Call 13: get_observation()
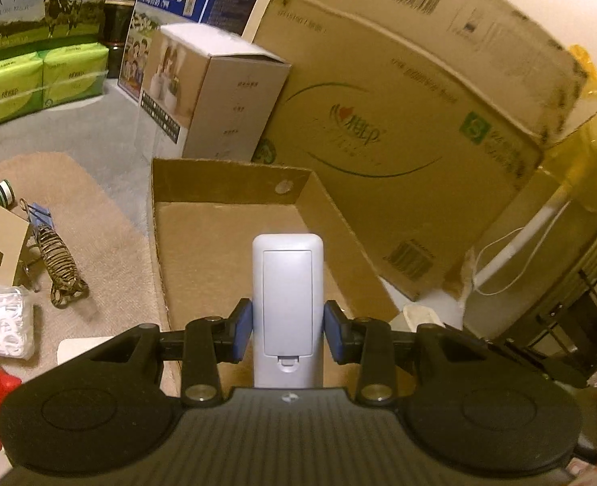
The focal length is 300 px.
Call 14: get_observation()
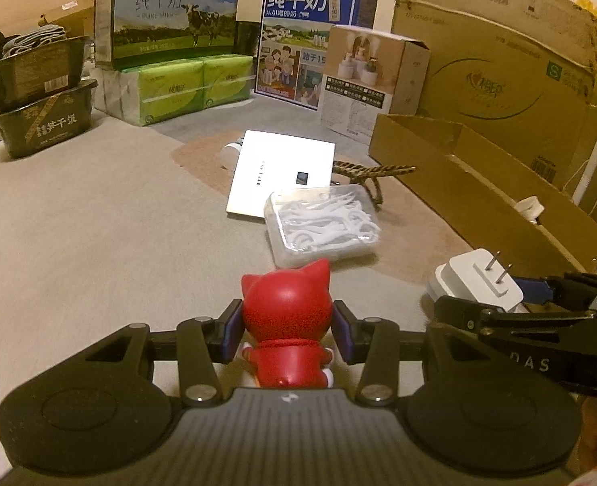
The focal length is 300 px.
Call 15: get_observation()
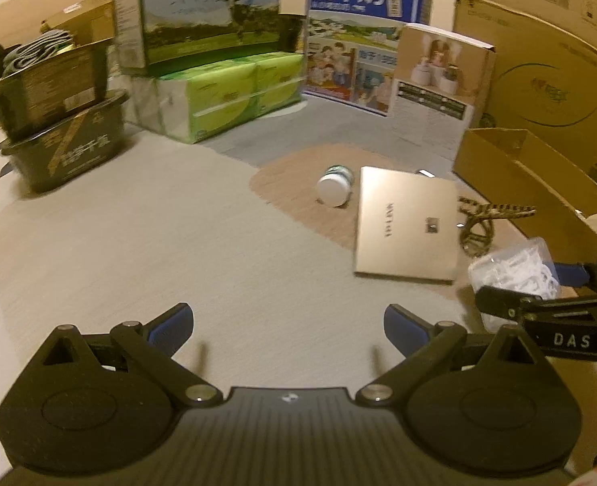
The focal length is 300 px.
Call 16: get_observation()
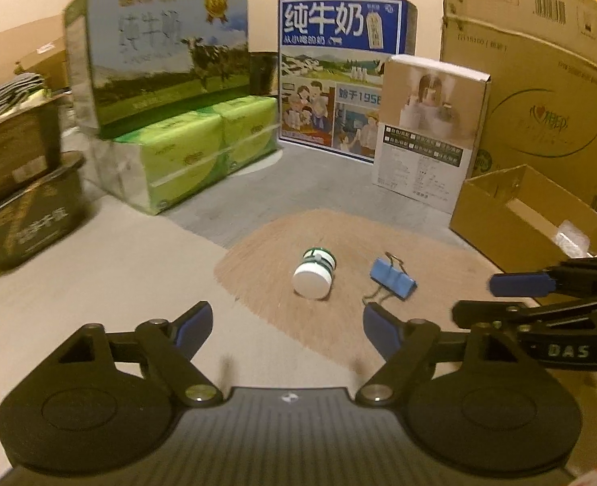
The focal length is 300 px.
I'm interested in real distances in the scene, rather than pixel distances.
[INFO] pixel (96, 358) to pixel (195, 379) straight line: 0.030 m
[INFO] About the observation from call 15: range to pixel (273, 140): 0.392 m
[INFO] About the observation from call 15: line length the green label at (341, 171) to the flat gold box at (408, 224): 0.092 m
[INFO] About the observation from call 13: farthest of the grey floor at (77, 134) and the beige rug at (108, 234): the grey floor
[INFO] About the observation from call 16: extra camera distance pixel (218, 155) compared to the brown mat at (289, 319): 0.154 m
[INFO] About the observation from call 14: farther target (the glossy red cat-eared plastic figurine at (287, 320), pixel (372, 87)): pixel (372, 87)
